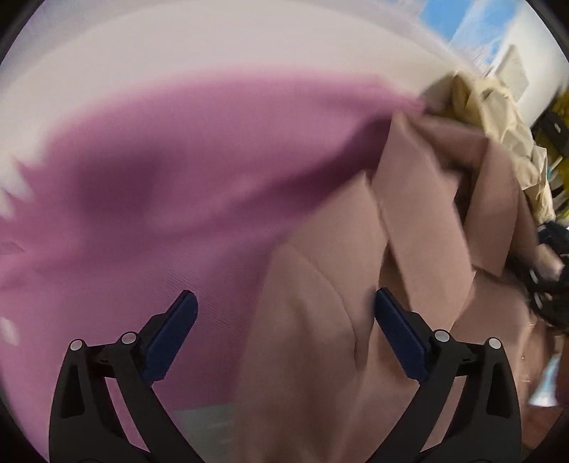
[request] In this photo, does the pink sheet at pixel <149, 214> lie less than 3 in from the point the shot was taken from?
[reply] No
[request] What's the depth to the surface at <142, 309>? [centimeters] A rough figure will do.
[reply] Approximately 12 cm
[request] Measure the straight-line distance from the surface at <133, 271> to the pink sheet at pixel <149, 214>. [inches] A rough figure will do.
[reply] Approximately 2 in
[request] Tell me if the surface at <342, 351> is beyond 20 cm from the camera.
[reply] No
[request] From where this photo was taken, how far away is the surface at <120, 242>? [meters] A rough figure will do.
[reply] Approximately 0.14 m
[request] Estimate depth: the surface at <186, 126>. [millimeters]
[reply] Approximately 118 mm
